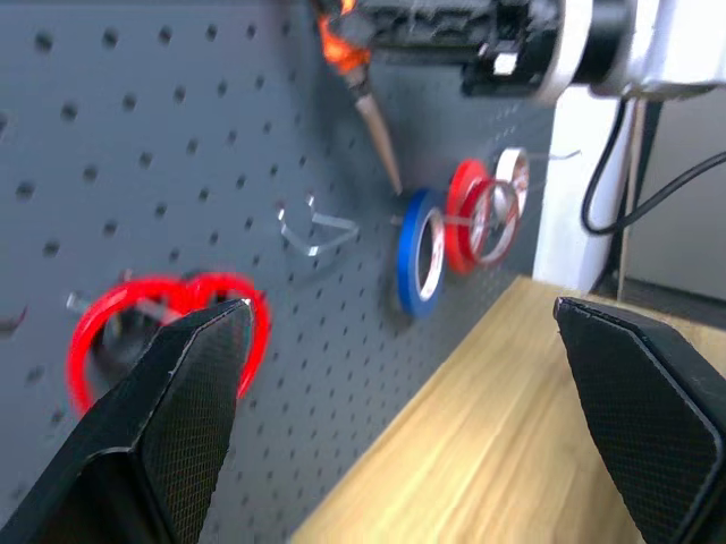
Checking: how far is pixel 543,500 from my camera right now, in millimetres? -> 386 mm.
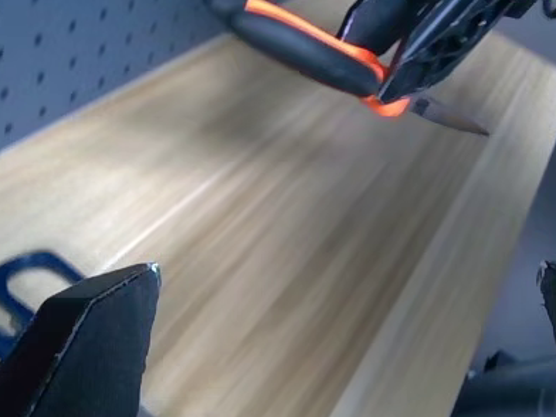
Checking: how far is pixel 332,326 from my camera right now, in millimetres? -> 297 mm.
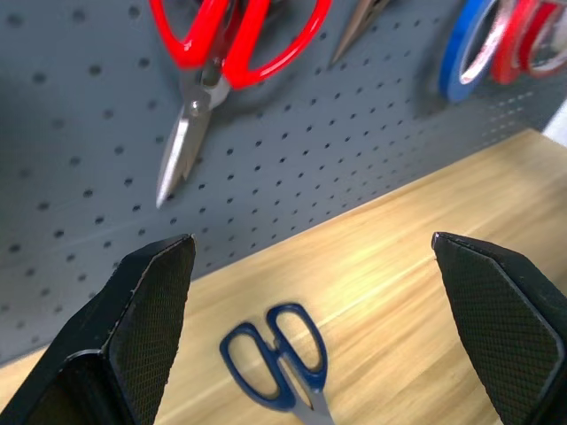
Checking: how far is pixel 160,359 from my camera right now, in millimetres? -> 74 mm.
